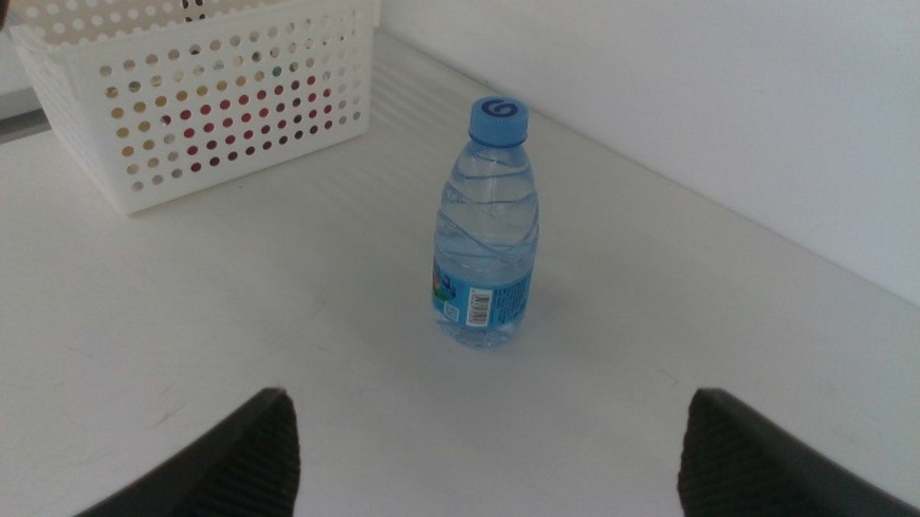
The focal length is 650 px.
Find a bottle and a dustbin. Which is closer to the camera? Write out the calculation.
Bottle: pixel (486, 229), depth ≈ 37.0 cm
Dustbin: pixel (216, 99), depth ≈ 50.2 cm
Comparison: 37.0 < 50.2
Closer: bottle
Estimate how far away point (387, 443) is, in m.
0.377
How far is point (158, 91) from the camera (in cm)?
46.4
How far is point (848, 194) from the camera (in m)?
0.510
